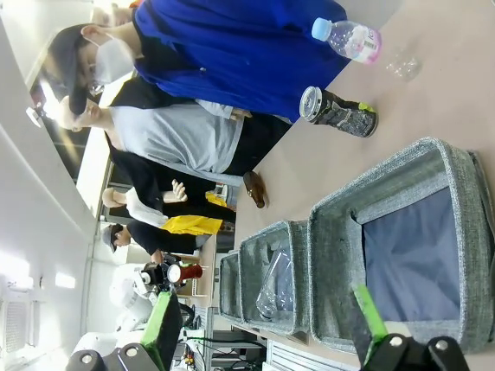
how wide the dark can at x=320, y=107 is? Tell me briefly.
4.8 centimeters wide.
